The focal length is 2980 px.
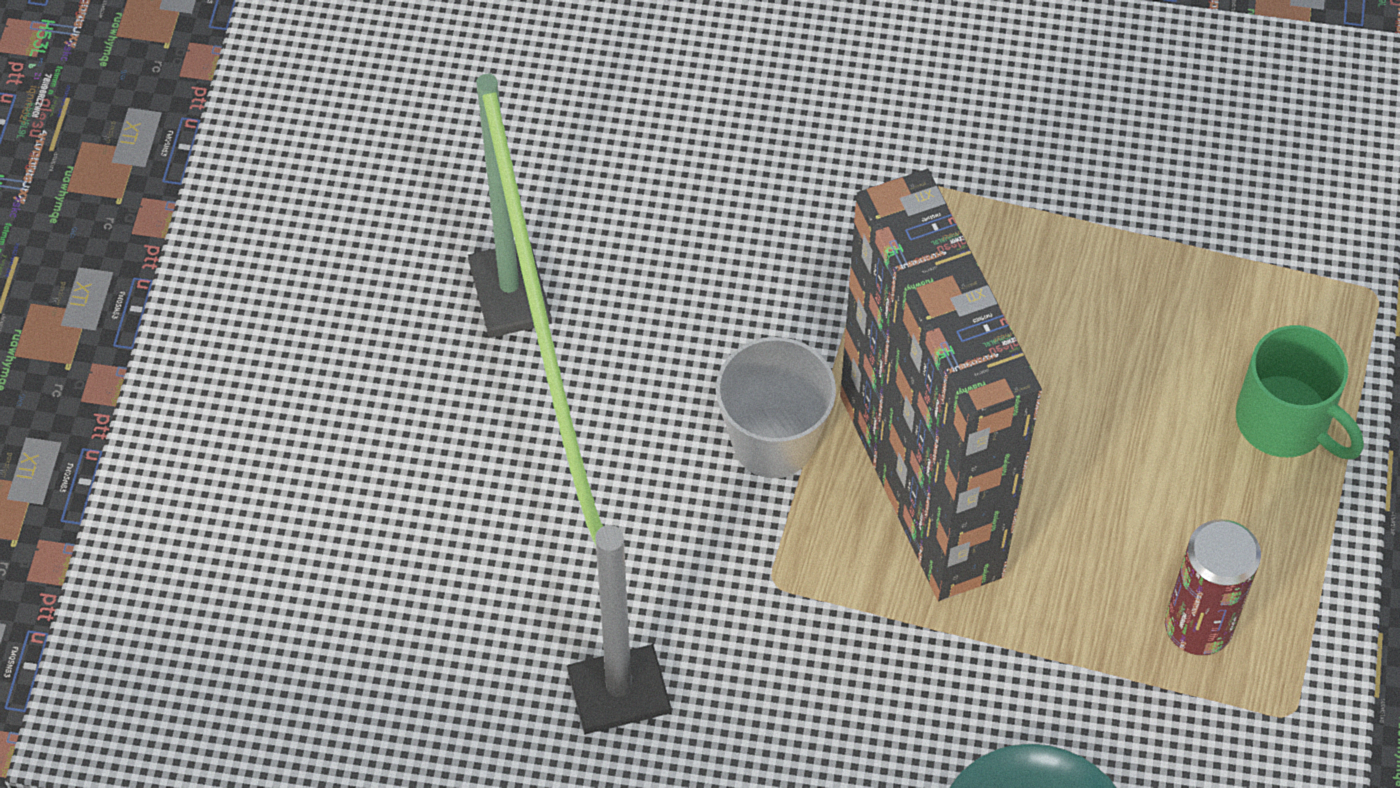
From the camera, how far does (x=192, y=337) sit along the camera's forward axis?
2.409 metres

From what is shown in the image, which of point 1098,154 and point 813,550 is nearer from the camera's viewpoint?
point 813,550

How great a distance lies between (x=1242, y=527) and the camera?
2.175 metres

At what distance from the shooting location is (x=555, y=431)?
2367mm

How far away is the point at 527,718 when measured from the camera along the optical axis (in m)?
2.247

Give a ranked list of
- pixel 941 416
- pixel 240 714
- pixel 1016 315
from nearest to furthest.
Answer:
pixel 941 416 < pixel 240 714 < pixel 1016 315

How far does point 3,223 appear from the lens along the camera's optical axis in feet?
11.382

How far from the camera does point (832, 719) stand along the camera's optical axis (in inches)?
88.43

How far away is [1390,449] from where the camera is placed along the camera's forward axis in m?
3.322

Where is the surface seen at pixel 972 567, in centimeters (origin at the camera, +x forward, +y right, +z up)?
(226.1, 20.7, -13.2)

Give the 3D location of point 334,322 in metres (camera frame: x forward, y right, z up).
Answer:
(2.416, -0.296, 0.058)

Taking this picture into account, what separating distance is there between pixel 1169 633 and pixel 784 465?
1.056ft

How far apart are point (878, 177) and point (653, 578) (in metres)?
0.413

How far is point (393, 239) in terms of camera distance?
8.053ft

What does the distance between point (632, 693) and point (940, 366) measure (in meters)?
0.374

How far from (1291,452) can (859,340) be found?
36.7 centimetres

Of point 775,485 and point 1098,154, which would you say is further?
point 1098,154
